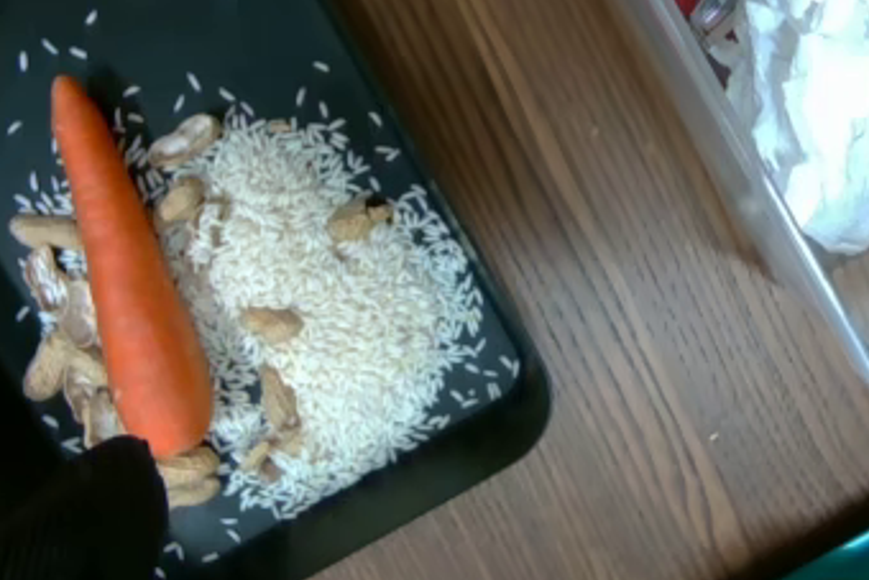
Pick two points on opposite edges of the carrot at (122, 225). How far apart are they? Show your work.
Physical size ≈ 12.5 cm
Edges: (91, 101), (178, 450)
Size in the image = √((178 - 91)² + (450 - 101)²) = 360 px
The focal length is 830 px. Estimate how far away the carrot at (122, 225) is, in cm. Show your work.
Depth = focal length × physical size / size in the image = 830 × 12.5 / 360 = 28.8 cm
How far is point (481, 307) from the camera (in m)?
0.313
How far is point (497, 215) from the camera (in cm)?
31.3
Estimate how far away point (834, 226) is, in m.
0.303
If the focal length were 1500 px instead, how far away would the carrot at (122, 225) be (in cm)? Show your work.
Depth = focal length × physical size / size in the image = 1500 × 12.5 / 360 = 52.1 cm
